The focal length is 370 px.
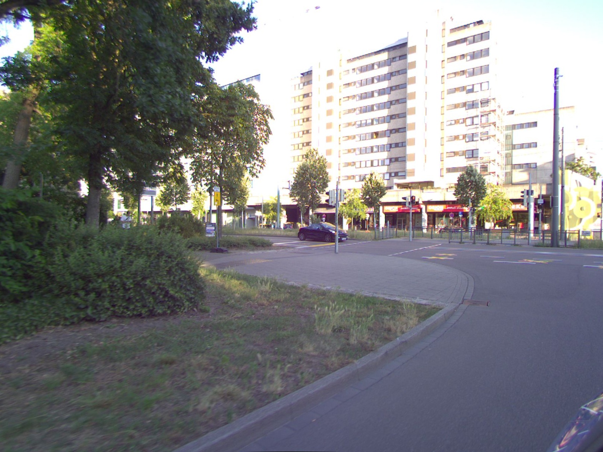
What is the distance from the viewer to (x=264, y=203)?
6754cm

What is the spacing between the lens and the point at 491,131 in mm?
63555

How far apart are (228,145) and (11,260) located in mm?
15106

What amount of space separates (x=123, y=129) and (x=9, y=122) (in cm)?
1486

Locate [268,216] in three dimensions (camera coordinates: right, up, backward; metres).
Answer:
(-6.15, 1.79, -69.66)

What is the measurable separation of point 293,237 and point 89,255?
25.3 m

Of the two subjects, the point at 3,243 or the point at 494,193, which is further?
the point at 494,193

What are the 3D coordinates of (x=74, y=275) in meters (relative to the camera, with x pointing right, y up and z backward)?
(-3.10, -0.65, -5.05)

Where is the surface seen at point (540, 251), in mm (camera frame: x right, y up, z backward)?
(11100, -1147, -17653)

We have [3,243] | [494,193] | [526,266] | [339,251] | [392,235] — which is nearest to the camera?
[3,243]

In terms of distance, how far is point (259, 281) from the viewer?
26.9 ft

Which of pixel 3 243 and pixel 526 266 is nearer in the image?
pixel 3 243

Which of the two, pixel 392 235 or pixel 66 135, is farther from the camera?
pixel 392 235

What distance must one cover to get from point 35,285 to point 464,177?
121 ft

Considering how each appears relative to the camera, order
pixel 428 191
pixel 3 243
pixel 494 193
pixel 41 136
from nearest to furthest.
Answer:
pixel 41 136, pixel 3 243, pixel 494 193, pixel 428 191

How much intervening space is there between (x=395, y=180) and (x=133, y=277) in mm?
65877

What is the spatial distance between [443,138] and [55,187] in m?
62.8

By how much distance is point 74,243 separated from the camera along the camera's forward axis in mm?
5658

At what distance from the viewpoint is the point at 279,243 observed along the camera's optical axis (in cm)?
2416

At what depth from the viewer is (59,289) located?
16.8 ft

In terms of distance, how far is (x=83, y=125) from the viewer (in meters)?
8.73

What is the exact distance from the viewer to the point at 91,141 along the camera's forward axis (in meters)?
8.38

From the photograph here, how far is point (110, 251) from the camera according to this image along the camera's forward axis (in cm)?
547
